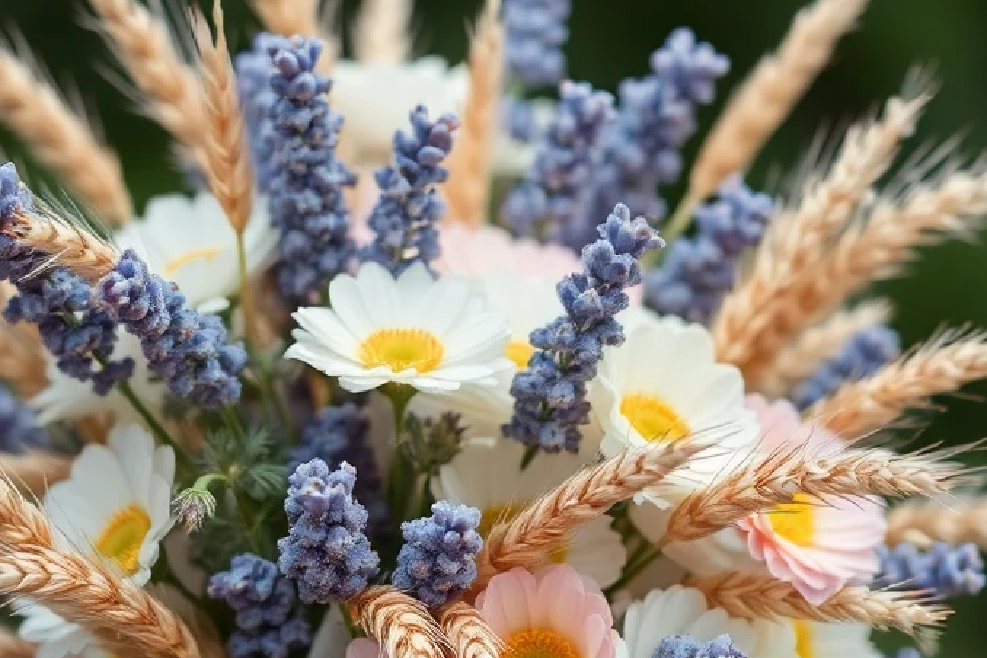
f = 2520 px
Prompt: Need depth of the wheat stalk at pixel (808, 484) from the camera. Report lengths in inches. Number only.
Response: 22

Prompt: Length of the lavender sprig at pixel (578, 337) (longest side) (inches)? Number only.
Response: 2

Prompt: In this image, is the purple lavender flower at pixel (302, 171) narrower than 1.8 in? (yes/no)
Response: yes

